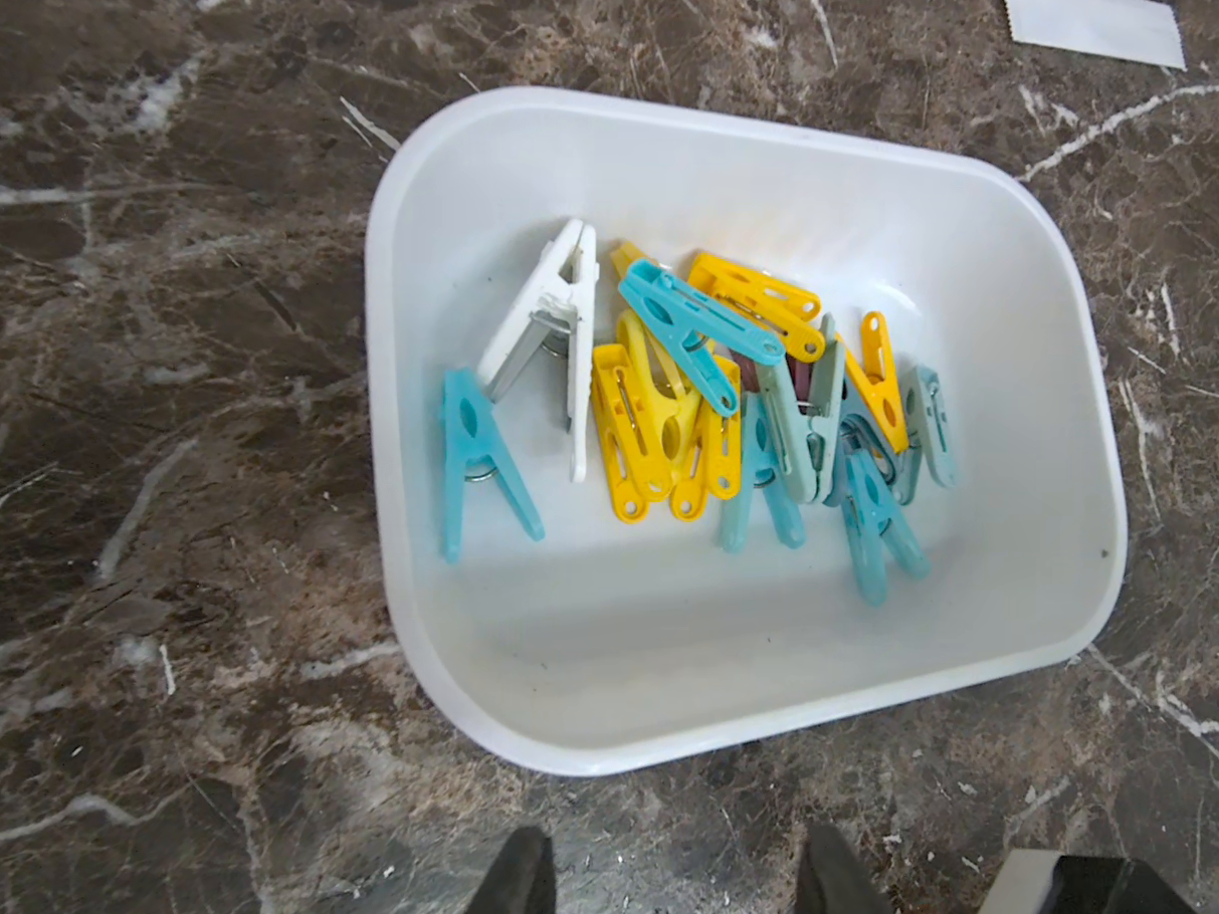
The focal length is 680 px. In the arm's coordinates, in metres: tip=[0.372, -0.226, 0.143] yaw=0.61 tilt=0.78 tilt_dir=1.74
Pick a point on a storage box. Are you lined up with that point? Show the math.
Storage box: at (385, 227)
Spot straight below the gripper: (563, 783)
Gap right in the picture ≈ -0.047 m
Gap up in the picture ≈ 0.117 m
Picture right, in the arm's axes = (cos(yaw), sin(yaw)) = (cos(0.61), sin(0.61)) = (0.820, 0.573)
Picture up, in the arm's axes = (-sin(yaw), cos(yaw)) = (-0.573, 0.820)
Move = gap right * picture right + gap up * picture up = -0.047 * (0.820, 0.573) + 0.117 * (-0.573, 0.820) = (-0.106, 0.069) m
Target = tip + move = (0.372, -0.226) + (-0.106, 0.069) = (0.266, -0.157) m
Length of the move = sqrt((-0.106)^2 + 0.069^2) = 0.126 m
Lined up (within 0.02 m)? 0.126 >= 0.02, so no
